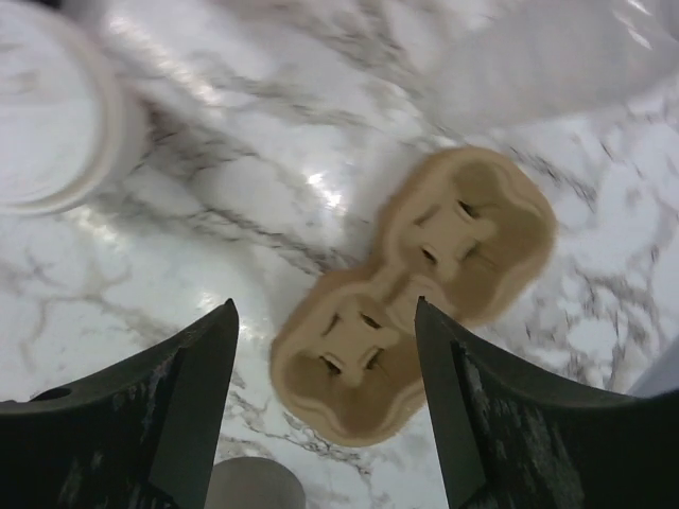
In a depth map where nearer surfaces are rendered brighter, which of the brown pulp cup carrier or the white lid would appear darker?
the brown pulp cup carrier

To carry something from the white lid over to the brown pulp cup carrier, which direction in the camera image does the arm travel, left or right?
right

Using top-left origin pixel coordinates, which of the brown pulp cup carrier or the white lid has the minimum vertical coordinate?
the white lid

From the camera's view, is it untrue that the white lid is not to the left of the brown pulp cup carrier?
yes

